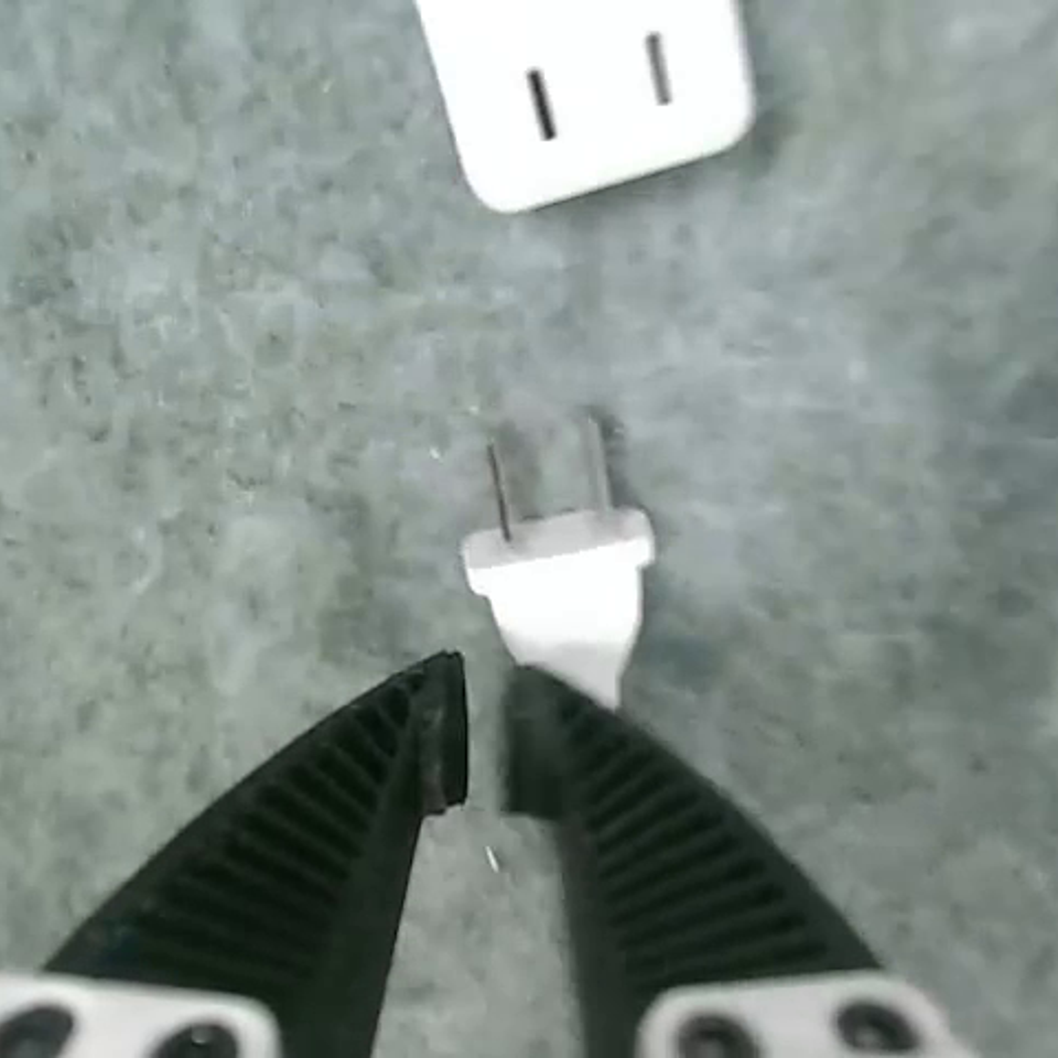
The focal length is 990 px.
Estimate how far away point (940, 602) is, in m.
0.146
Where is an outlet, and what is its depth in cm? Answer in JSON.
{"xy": [583, 91], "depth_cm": 9.9}
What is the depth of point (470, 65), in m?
0.097
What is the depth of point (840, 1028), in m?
0.076
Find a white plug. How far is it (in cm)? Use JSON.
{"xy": [560, 569], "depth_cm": 13.1}
